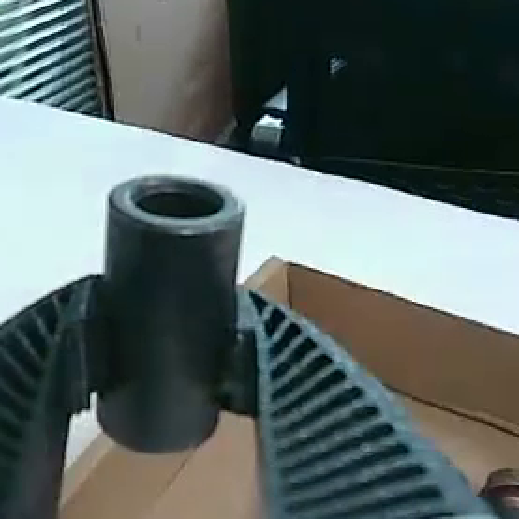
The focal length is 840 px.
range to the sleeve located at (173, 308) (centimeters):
11.8
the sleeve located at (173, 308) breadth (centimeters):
2.0
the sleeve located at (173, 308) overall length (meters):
0.042
